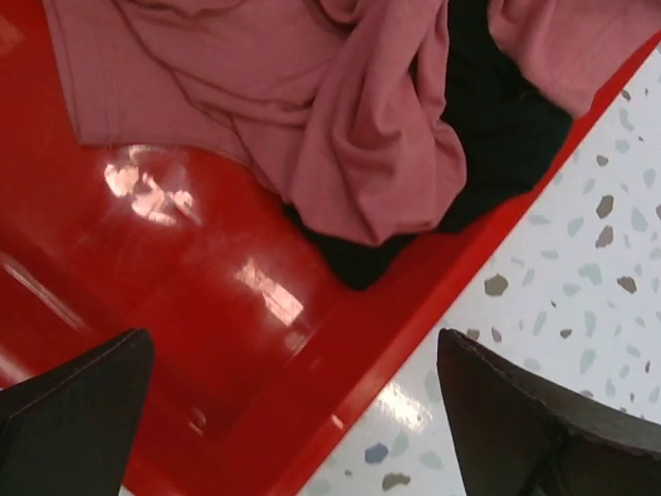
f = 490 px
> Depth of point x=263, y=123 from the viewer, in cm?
26.3 cm
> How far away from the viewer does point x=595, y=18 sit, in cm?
23.5 cm
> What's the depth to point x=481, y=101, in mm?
240 mm
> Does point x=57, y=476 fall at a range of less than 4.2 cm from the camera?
Nope
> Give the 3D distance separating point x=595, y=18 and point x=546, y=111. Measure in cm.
5.1 cm
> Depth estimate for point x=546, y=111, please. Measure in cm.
23.2 cm
